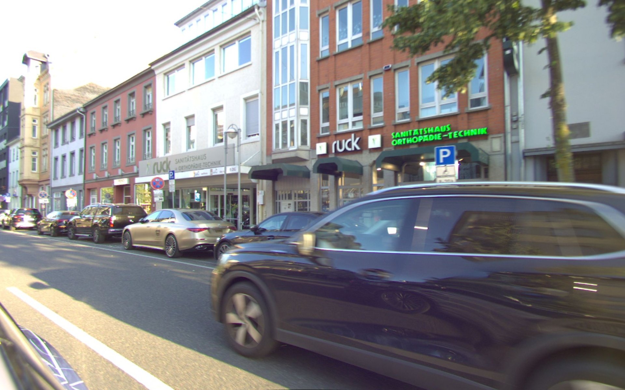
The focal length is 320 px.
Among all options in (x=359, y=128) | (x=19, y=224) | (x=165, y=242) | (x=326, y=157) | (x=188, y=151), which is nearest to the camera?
(x=165, y=242)

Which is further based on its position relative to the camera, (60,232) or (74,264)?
(60,232)

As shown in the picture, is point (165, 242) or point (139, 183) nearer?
point (165, 242)

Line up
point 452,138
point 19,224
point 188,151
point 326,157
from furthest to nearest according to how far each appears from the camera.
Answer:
1. point 19,224
2. point 188,151
3. point 326,157
4. point 452,138

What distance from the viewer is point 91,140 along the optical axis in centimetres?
2661

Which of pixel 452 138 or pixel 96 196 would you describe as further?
pixel 96 196

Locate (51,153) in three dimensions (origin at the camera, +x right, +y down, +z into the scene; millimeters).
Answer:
(-26039, -4005, 33008)

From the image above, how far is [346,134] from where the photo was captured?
37.3 ft

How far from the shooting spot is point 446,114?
9221 mm

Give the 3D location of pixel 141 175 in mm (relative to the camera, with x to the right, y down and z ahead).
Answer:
(-9267, -1015, 18154)

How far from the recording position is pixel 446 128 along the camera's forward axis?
9100 mm

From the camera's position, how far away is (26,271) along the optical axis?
297 inches

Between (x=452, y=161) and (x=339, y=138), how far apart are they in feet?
16.2

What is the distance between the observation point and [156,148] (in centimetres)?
1973

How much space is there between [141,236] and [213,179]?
489cm

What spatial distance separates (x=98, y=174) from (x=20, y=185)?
18.4 m

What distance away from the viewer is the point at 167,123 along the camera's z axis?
19079 mm

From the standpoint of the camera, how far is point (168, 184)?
48.0 feet

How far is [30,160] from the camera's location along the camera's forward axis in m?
35.2

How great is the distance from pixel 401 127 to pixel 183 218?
7.24 meters

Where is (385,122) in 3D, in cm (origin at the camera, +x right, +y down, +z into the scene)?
(250, -224, 1046)

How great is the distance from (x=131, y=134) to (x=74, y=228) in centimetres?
823

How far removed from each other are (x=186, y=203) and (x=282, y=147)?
25.7 ft
